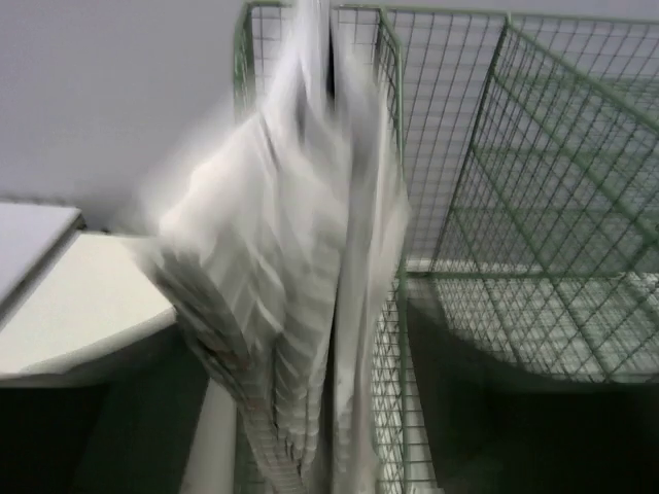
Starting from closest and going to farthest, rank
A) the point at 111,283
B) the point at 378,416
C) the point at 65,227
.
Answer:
1. the point at 378,416
2. the point at 111,283
3. the point at 65,227

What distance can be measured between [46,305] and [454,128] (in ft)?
1.398

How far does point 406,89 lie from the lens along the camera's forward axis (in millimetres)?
370

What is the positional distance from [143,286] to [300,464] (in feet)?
1.128

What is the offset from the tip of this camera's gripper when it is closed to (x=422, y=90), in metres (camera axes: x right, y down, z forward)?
(0.092, -0.167, 0.222)

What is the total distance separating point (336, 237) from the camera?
0.093m

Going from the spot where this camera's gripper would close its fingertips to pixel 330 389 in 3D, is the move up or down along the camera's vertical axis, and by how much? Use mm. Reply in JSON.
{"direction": "down", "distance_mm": 19}

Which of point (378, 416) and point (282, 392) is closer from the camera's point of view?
point (282, 392)

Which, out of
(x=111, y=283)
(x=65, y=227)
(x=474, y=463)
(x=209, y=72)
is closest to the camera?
(x=474, y=463)

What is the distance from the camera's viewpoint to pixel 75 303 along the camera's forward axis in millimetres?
386

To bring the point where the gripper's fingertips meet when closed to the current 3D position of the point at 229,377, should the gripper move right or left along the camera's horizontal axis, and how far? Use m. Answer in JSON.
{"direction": "left", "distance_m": 0.019}

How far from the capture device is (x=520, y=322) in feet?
1.297

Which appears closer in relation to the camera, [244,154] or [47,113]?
[244,154]

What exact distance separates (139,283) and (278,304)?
1.204 ft

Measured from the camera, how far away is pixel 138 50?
36.4cm

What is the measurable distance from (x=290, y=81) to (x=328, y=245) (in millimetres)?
38

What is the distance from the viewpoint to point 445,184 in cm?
41.0

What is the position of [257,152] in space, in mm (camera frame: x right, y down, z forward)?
(-16, -22, 90)

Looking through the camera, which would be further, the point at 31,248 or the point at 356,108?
the point at 31,248

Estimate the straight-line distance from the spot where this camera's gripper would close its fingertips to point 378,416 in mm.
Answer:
199

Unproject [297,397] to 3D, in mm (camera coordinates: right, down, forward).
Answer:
(-8, 37, 103)

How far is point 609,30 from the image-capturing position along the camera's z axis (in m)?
0.330

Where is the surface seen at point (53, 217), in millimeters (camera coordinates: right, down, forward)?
(-326, -42, 470)

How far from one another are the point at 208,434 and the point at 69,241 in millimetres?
296

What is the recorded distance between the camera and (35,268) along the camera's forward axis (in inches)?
16.39

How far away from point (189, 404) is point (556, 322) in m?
0.381

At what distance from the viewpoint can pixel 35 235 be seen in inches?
17.52
